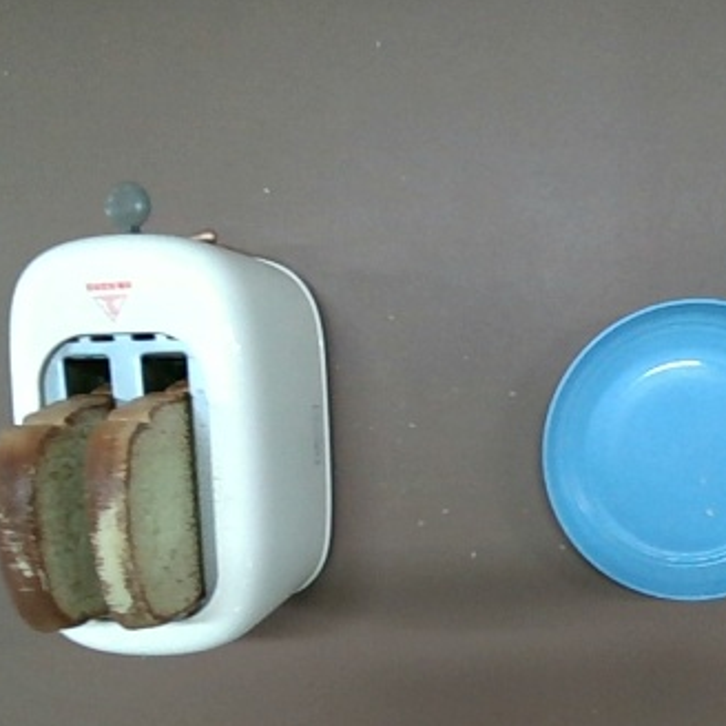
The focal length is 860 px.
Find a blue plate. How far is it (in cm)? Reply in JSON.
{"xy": [693, 428], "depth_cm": 57.5}
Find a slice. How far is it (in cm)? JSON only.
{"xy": [40, 454], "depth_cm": 38.0}
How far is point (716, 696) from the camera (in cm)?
60.9
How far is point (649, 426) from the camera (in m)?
0.576
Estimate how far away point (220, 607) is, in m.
0.451
